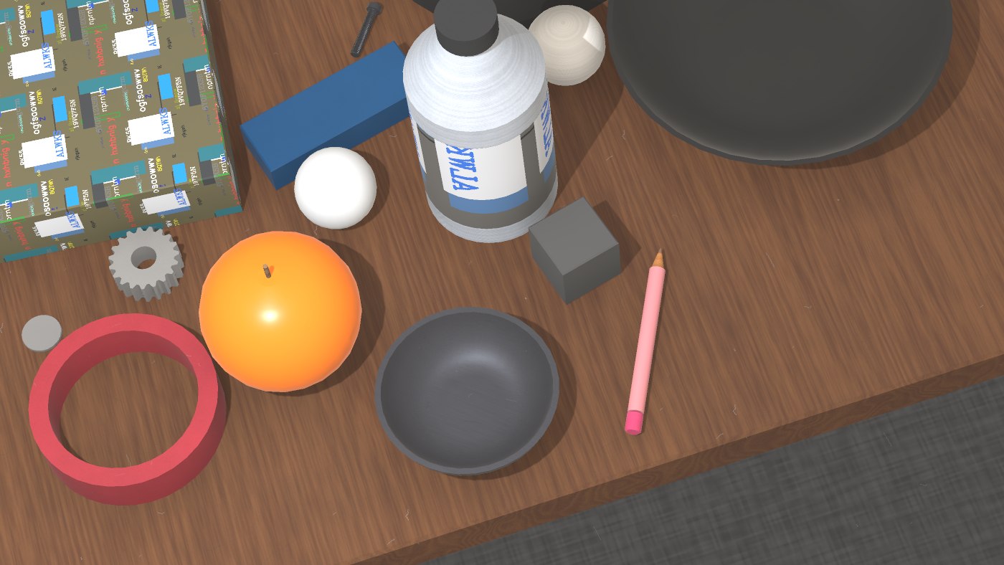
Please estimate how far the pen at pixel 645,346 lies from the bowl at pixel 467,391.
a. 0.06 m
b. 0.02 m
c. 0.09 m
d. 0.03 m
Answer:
c.
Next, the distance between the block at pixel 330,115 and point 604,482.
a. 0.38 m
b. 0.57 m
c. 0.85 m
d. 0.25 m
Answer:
d.
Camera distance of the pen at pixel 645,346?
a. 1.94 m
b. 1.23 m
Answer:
b.
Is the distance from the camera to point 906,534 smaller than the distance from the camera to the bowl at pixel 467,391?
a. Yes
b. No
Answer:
b.
